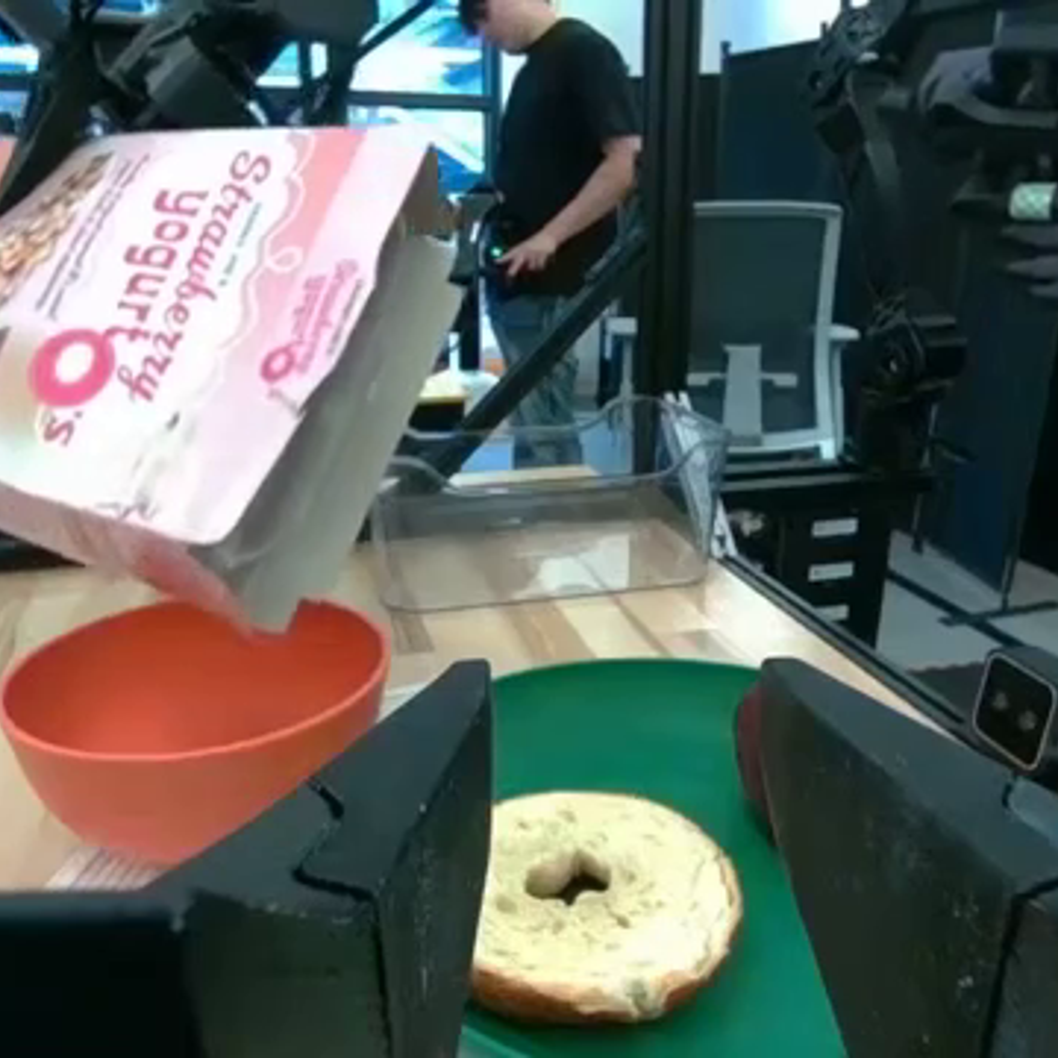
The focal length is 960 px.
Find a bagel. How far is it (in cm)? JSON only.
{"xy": [606, 956], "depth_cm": 29.3}
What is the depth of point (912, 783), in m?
0.074
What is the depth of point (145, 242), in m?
0.417
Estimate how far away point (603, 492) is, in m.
0.637
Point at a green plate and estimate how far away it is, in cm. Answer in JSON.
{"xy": [606, 724], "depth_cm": 44.9}
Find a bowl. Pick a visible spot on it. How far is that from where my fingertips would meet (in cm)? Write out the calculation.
Where the fingertips would meet: pixel (629, 705), depth ≈ 11.0 cm
Bowl: pixel (174, 715), depth ≈ 43.1 cm
Ahead = object depth - fingertip depth = 43.1 - 11.0 = 32.1 cm
Right of the fingertips ≈ -17.6 cm
Down from the fingertips ≈ 6.1 cm
Distance = √(ahead² + right² + down²) = √(32.1² + (-17.6)² + 6.1²) = 37.1 cm
